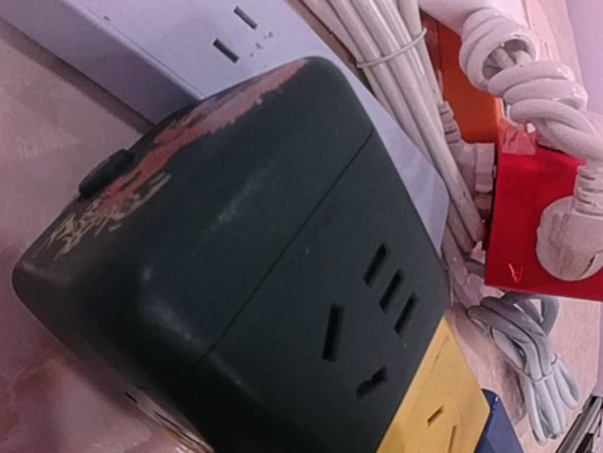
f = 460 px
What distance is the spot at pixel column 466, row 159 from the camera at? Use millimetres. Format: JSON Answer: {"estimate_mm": 187}
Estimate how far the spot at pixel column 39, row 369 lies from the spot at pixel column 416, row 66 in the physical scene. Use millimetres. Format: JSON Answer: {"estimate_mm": 162}
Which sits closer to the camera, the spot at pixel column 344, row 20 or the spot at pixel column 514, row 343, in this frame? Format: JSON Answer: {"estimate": "spot at pixel column 344, row 20"}
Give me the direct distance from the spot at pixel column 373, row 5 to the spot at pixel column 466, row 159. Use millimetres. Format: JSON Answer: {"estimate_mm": 75}
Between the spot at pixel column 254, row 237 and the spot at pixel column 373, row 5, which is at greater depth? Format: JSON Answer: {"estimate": "spot at pixel column 373, row 5"}
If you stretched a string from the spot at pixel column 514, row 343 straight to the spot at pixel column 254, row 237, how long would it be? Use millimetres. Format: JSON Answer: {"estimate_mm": 232}
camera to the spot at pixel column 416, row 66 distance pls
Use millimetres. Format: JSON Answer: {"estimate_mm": 169}
